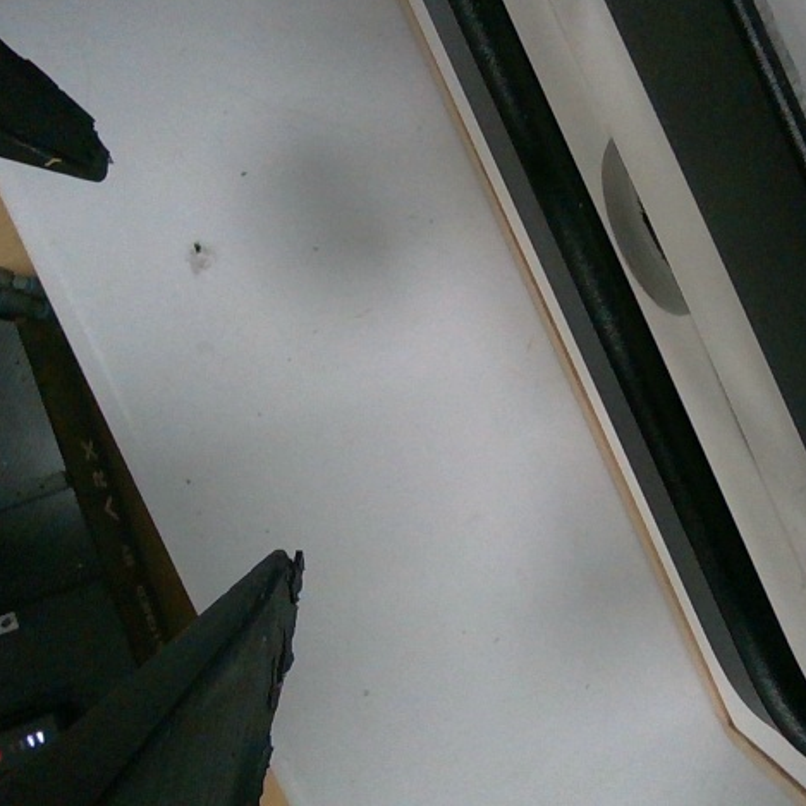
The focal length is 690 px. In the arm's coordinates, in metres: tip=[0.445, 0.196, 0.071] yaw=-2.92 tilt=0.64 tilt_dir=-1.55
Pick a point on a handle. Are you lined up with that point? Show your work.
Handle: at (655, 411)
Going straight down, the gripper lands at: (447, 502)
Gap right in the image ≈ 0.011 m
Gap up in the image ≈ 0.021 m
Image right, in the arm's axes = (cos(yaw), sin(yaw)) = (cos(-2.92), sin(-2.92)) = (-0.976, -0.220)
Image up, in the arm's axes = (-sin(yaw), cos(yaw)) = (0.220, -0.976)
Move = gap right * image right + gap up * image up = 0.011 * (-0.976, -0.220) + 0.021 * (0.220, -0.976) = (-0.006, -0.023) m
Target = tip + move = (0.445, 0.196) + (-0.006, -0.023) = (0.439, 0.173) m
Length of the move = sqrt((-0.006)^2 + (-0.023)^2) = 0.024 m
Lined up (within 0.02 m)? 0.024 >= 0.02, so no
